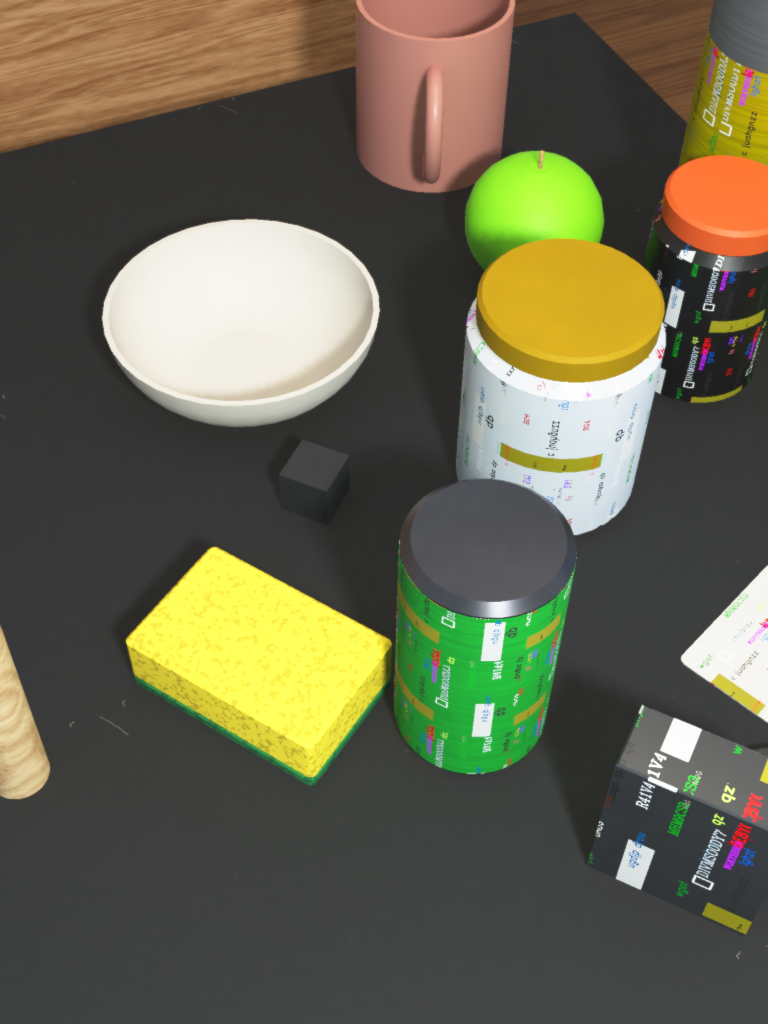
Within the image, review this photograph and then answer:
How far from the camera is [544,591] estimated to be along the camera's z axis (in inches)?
19.36

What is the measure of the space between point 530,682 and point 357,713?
8.8cm

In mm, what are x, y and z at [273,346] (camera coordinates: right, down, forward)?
(-60, -90, 740)

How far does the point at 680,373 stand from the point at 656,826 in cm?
27.4

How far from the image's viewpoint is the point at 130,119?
3.331 ft

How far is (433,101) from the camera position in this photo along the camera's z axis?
2.471ft

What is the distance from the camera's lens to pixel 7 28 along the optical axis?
3.033ft

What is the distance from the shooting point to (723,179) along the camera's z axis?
0.658 meters

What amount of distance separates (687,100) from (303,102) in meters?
1.311

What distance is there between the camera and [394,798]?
572 millimetres

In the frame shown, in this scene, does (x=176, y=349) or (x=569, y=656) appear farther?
(x=176, y=349)

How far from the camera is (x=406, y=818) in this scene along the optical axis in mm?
567

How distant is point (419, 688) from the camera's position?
54.2cm

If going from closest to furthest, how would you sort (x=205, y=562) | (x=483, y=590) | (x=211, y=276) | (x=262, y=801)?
(x=483, y=590)
(x=262, y=801)
(x=205, y=562)
(x=211, y=276)

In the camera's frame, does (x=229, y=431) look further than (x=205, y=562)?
Yes

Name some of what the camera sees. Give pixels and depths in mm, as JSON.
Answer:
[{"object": "bowl", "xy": [241, 321], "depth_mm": 752}, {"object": "jar", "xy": [711, 276], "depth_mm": 650}]

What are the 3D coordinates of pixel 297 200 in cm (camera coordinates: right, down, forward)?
(-5.2, -18.8, 82.7)

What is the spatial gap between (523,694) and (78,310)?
1.210 feet
